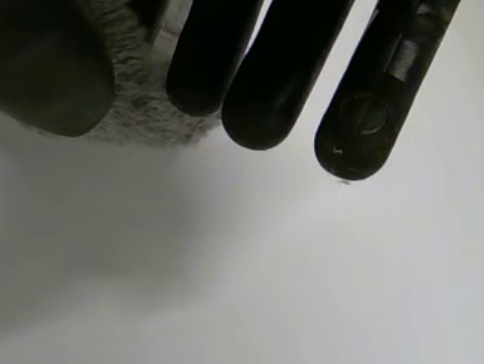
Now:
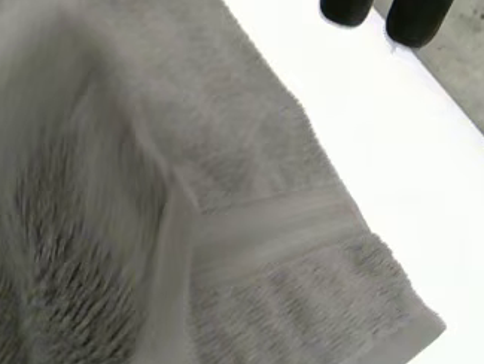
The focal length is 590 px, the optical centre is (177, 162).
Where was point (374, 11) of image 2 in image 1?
out of view
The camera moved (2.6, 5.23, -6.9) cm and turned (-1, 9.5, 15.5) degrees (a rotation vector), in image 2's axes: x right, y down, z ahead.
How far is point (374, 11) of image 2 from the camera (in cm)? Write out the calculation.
In image 1: out of view, so can't triangulate
Depth ≈ 67.2 cm
